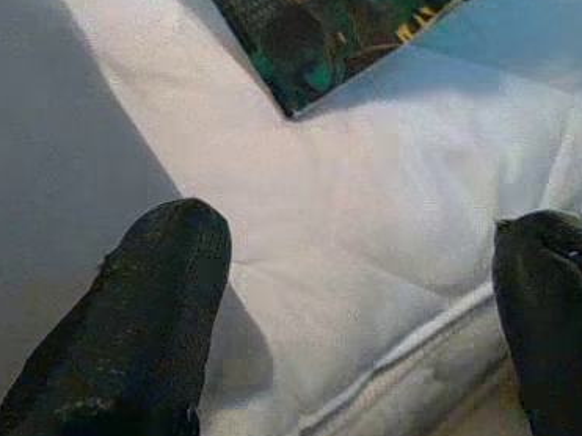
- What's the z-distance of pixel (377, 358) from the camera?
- The depth of pixel (377, 358) is 296 mm.
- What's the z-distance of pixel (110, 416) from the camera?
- The depth of pixel (110, 416) is 62 mm.
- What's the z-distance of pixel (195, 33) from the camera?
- The depth of pixel (195, 33) is 309 mm.
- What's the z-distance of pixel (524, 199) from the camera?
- The depth of pixel (524, 199) is 316 mm.
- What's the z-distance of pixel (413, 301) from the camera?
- The depth of pixel (413, 301) is 297 mm.
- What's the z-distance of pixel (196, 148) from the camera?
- The depth of pixel (196, 148) is 282 mm.
